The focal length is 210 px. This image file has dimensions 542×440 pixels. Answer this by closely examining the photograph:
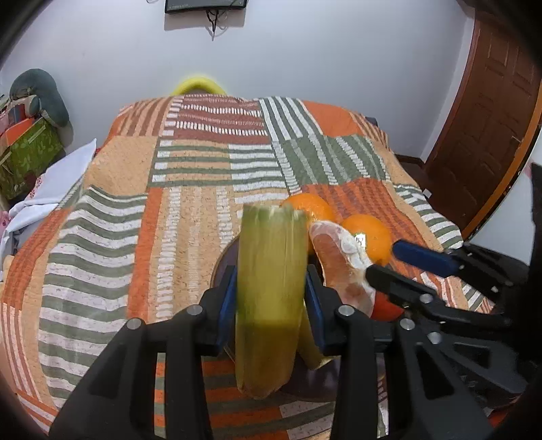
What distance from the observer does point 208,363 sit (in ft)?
0.417

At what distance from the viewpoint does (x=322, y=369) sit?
0.418 ft

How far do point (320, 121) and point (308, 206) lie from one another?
29.4 centimetres

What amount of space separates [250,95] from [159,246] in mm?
1124

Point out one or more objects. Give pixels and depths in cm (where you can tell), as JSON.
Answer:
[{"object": "yellow-green cut stalk", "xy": [269, 288], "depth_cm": 8.9}, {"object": "wooden door", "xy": [488, 112]}, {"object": "striped patchwork quilt", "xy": [203, 176], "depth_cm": 28.3}]

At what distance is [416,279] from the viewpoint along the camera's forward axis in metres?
0.207

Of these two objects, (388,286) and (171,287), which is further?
(171,287)

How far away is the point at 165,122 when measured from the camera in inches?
12.18

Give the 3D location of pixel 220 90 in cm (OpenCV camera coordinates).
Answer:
(-28.3, -69.9, 96.3)

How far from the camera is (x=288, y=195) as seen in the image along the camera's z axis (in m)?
0.288

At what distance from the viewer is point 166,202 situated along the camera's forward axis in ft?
0.787

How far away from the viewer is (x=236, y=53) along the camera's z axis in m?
0.829

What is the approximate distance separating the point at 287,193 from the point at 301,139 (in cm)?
13.9

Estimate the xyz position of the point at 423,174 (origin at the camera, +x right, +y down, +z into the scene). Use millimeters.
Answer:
(1536, -447, 1661)

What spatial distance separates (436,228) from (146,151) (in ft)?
1.631

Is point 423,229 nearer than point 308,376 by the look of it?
No

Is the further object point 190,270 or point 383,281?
point 190,270

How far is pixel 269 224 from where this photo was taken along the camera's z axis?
92mm
